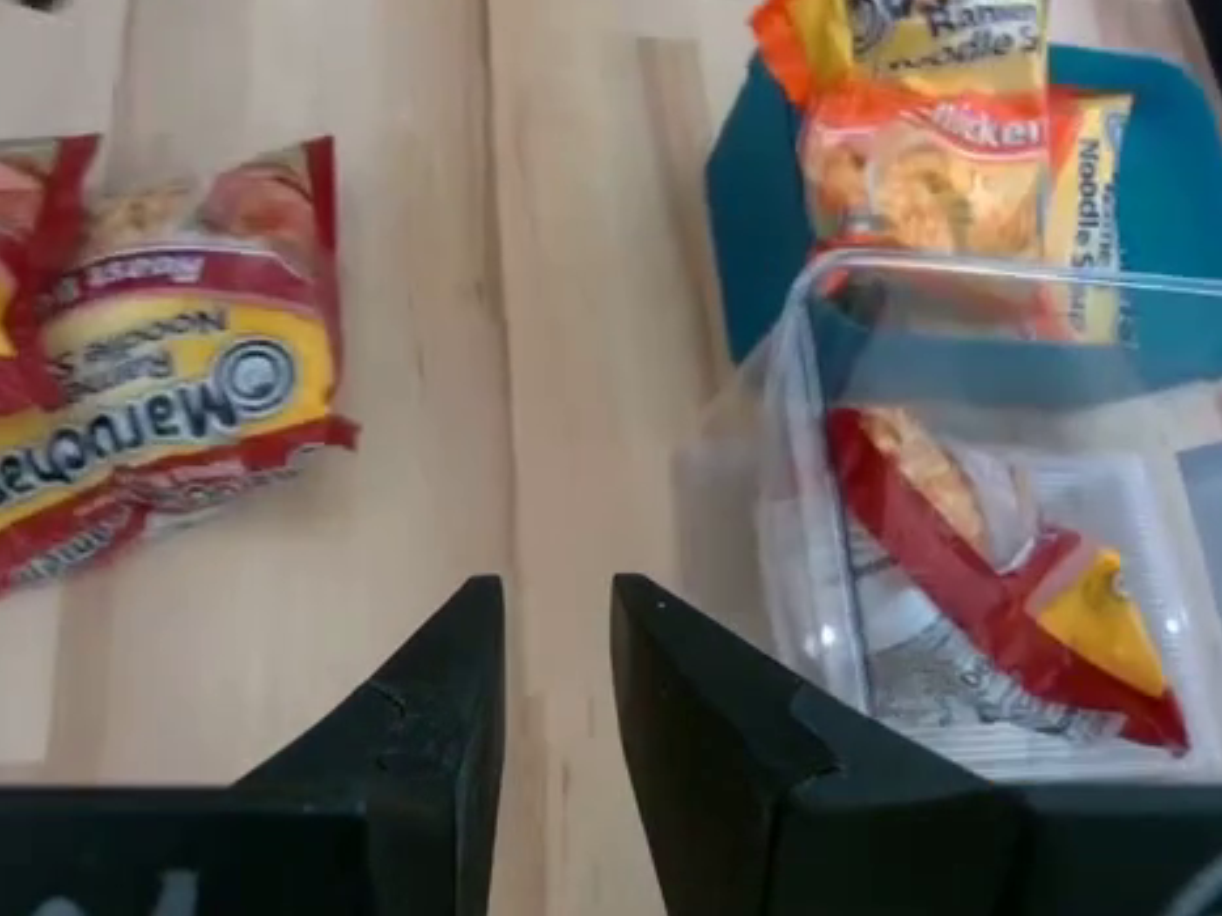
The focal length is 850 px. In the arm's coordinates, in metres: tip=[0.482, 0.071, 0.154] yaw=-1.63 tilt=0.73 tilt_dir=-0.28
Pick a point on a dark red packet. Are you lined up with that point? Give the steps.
Dark red packet: at (990, 574)
Where the gripper would land if lowered straight down: (419, 699)
Error right in the image ~ 0.120 m
Error up in the image ~ 0.022 m
Image right, in the arm's axes = (cos(yaw), sin(yaw)) = (cos(-1.63), sin(-1.63)) = (-0.059, -0.998)
Image up, in the arm's axes = (-sin(yaw), cos(yaw)) = (0.998, -0.059)
Move = error right * image right + error up * image up = 0.120 * (-0.059, -0.998) + 0.022 * (0.998, -0.059) = (0.015, -0.121) m
New position = tip + move = (0.482, 0.071) + (0.015, -0.121) = (0.497, -0.050) m
Length of the move = sqrt(0.015**2 + (-0.121)**2) = 0.122 m
Lined up (within 0.02 m)? 0.122 >= 0.02, so no
